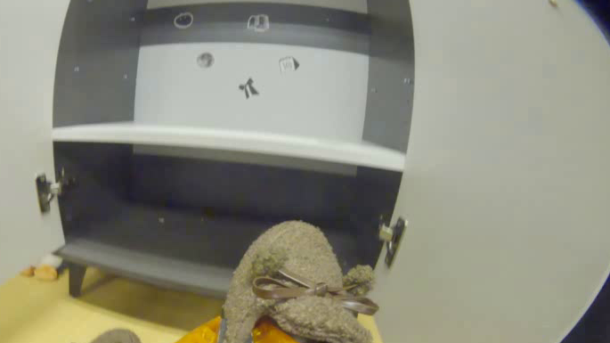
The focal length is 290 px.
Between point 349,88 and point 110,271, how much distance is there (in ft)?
1.82

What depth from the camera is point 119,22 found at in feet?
1.33

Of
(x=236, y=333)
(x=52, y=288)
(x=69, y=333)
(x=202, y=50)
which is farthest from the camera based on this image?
(x=202, y=50)

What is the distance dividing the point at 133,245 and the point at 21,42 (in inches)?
15.24

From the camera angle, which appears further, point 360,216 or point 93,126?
point 360,216

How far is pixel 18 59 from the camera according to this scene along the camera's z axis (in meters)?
0.18

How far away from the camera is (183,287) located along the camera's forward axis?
0.983 feet

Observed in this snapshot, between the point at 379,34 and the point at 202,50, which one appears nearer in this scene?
the point at 379,34

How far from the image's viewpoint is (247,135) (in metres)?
0.31

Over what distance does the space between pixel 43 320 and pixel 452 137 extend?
612mm

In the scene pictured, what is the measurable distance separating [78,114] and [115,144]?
13.8 cm

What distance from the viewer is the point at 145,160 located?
553 millimetres

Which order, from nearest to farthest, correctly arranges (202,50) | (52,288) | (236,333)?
(236,333) < (52,288) < (202,50)

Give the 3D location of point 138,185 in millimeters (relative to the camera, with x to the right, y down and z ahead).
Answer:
(-370, 29, 561)

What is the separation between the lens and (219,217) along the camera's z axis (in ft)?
1.74

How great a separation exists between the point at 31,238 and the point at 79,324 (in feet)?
0.59

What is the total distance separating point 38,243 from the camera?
0.824 feet

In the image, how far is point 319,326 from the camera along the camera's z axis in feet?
0.38

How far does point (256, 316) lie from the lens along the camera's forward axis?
12.0 centimetres

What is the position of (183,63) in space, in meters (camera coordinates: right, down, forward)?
(-0.239, -0.269, 0.527)

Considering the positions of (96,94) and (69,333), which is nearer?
(69,333)

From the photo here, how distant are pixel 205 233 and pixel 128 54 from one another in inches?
17.80

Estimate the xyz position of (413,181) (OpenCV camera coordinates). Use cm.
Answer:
(11.7, 0.8, 28.9)
